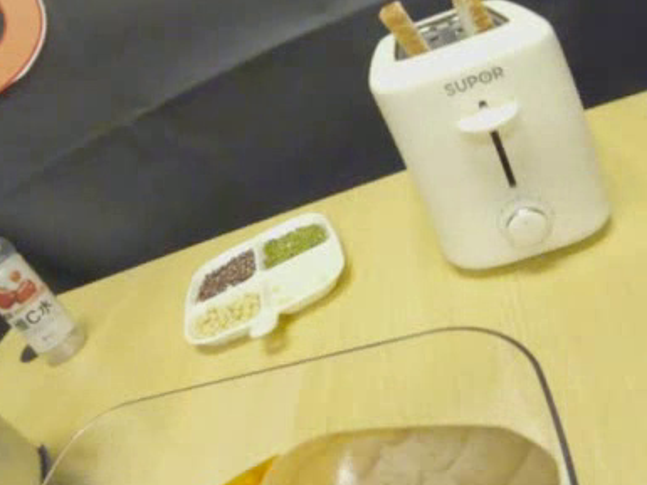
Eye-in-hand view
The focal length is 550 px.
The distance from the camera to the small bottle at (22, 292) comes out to fifty centimetres.
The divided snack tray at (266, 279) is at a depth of forty-nine centimetres.
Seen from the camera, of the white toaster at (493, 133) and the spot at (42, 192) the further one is the spot at (42, 192).
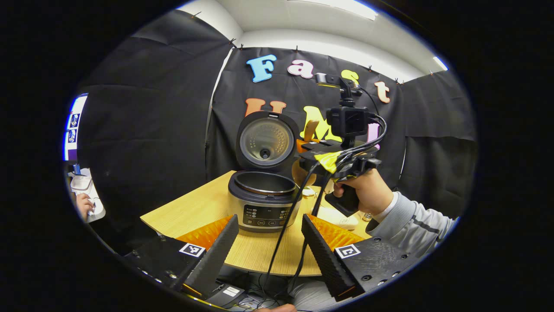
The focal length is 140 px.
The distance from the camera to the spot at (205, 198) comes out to forty-five centimetres.
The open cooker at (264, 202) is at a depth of thirty-one centimetres.
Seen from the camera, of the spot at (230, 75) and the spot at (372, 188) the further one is the spot at (230, 75).
